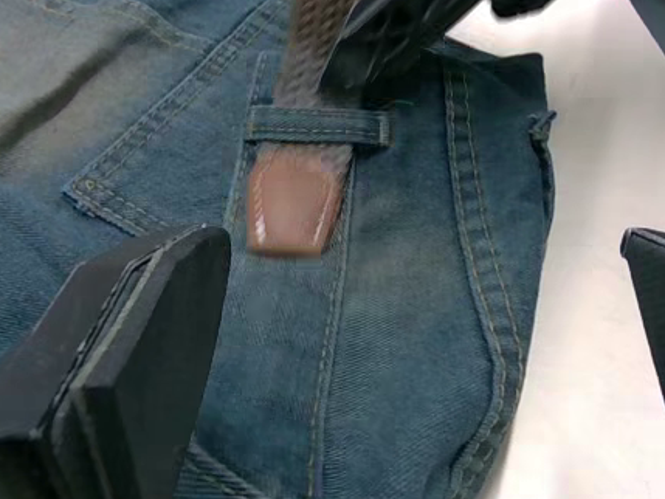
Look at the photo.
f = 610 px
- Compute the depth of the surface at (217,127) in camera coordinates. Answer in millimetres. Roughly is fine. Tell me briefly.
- 242 mm from the camera.
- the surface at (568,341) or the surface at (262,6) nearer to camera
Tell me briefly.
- That would be the surface at (568,341).
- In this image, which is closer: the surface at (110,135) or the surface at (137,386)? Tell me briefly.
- The surface at (137,386), I think.
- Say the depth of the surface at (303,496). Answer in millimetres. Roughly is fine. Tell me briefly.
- Somewhere near 157 mm.
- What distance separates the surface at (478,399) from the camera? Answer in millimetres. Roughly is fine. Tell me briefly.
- The surface at (478,399) sits about 184 mm away.
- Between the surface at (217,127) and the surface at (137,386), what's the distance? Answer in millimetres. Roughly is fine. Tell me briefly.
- That's roughly 186 mm.
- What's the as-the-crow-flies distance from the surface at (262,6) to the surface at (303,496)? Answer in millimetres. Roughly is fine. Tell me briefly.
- Straight line: 219 mm.
